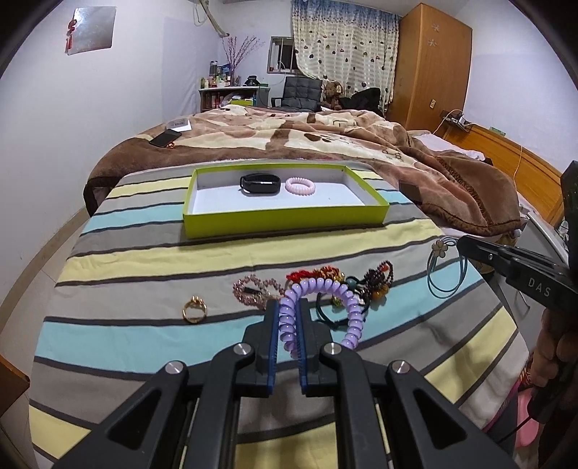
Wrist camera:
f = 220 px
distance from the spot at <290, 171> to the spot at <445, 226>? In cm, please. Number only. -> 51.6
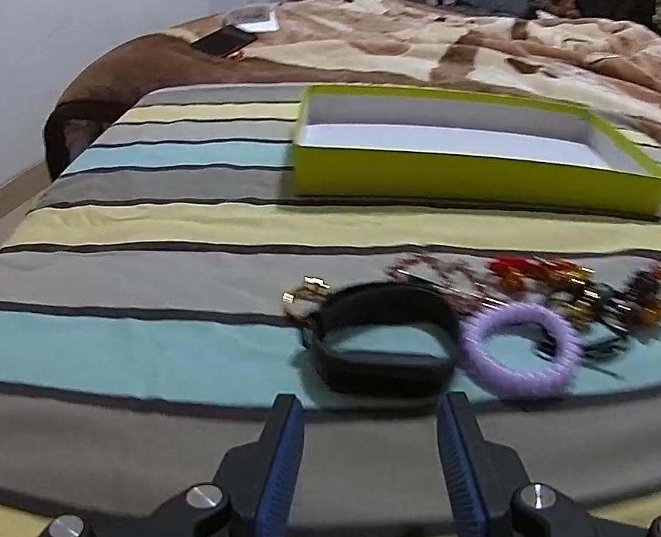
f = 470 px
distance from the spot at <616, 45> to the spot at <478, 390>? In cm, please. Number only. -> 146.0
